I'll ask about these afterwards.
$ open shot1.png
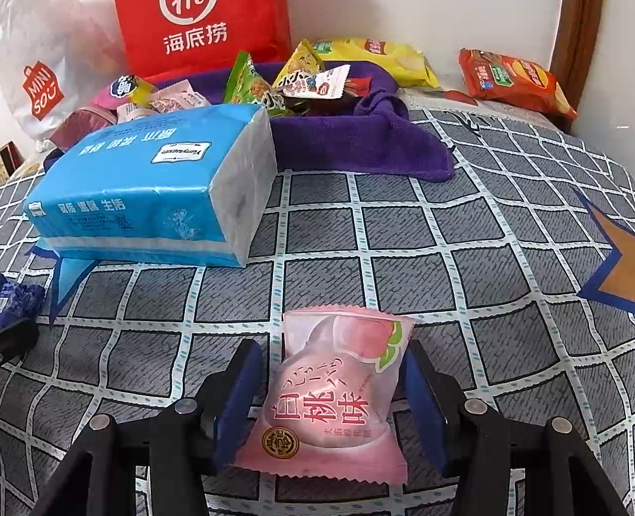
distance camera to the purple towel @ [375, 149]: 0.192m
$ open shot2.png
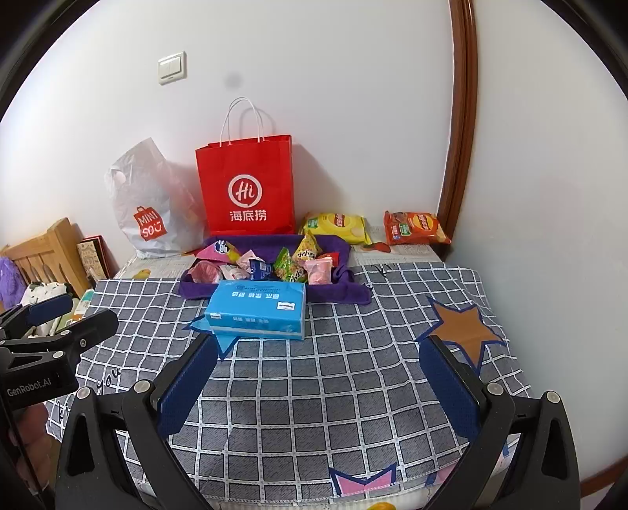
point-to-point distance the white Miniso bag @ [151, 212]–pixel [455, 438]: 0.755m
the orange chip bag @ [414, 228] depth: 0.645m
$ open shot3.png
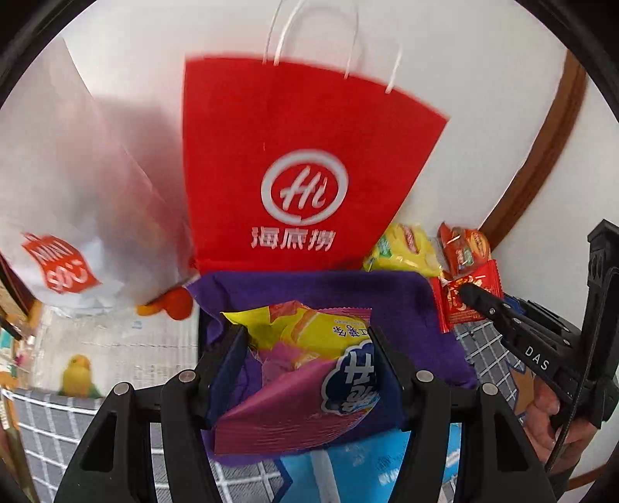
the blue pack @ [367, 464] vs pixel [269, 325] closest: Pixel [269, 325]
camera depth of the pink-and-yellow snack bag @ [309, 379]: 0.075m
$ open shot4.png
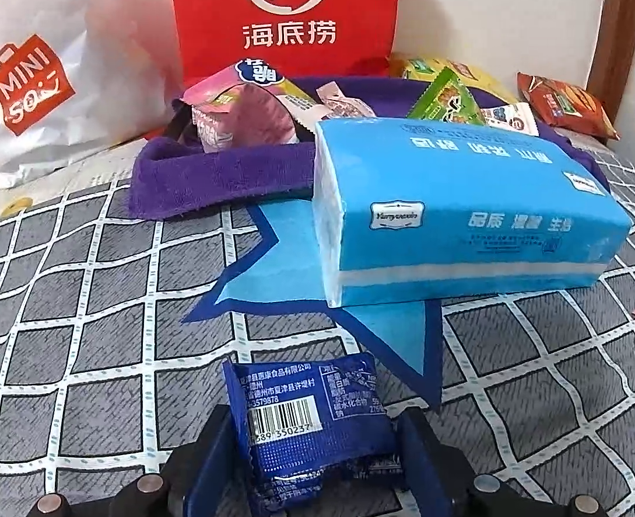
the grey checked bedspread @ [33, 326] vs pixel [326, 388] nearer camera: Pixel [326, 388]
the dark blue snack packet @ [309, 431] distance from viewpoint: 0.098m
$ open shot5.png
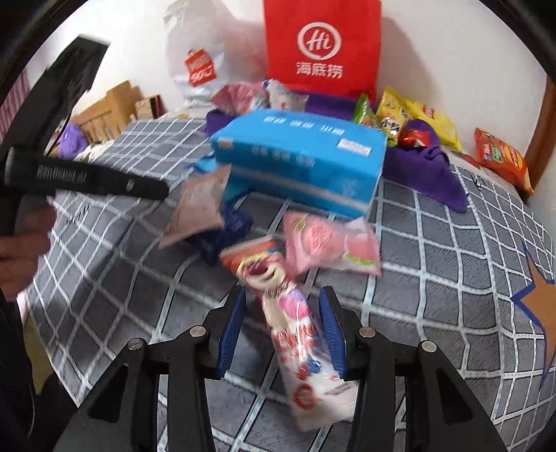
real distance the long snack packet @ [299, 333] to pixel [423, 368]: 0.062m
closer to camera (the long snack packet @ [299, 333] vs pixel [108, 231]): The long snack packet @ [299, 333]
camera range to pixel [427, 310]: 0.123m
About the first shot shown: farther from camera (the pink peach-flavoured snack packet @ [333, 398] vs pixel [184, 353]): Pixel [184, 353]
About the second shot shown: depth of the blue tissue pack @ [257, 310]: 0.353m
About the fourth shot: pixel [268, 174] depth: 0.199m
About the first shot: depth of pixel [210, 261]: 0.149m
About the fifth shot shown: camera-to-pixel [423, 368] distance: 0.052m
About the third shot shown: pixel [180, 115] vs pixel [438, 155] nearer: Pixel [180, 115]
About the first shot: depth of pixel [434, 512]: 0.070m
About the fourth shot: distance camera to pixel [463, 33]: 0.434m
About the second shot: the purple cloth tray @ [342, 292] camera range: 0.440m
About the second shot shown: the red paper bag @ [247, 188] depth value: 0.534m
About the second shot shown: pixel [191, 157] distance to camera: 0.563m
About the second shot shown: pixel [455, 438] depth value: 0.219m
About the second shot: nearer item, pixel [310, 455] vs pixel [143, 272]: Pixel [310, 455]
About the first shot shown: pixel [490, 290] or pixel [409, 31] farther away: Pixel [409, 31]
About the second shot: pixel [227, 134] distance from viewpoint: 0.540m
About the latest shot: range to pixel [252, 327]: 0.118m
